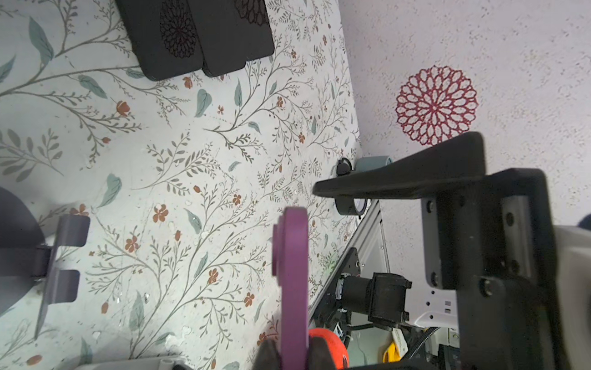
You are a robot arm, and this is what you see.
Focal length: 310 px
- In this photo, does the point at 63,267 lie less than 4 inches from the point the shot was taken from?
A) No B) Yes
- A) No
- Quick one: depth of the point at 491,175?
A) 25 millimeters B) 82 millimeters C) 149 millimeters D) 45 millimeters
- C) 149 millimeters
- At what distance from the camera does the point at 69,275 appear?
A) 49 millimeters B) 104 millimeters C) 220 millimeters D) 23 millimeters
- C) 220 millimeters
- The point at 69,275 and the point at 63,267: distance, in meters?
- 0.013 meters
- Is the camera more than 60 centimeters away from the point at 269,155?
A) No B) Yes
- A) No
